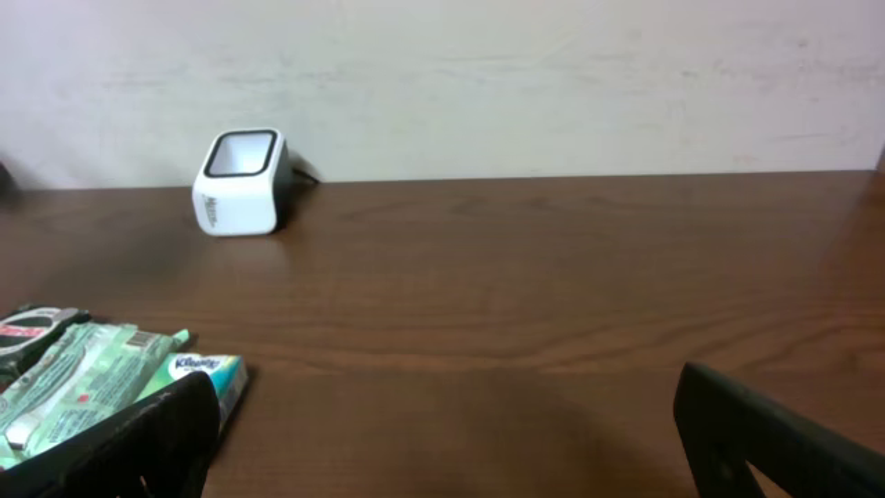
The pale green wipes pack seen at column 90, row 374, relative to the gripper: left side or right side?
Relative to my fingers, the pale green wipes pack seen at column 90, row 374 is on my left.
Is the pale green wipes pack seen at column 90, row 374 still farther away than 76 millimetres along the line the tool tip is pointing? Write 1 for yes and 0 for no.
1
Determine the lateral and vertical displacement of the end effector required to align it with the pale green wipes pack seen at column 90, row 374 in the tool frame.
The in-plane displacement from the gripper axis to the pale green wipes pack seen at column 90, row 374 amounts to 224 millimetres to the left and 121 millimetres down.
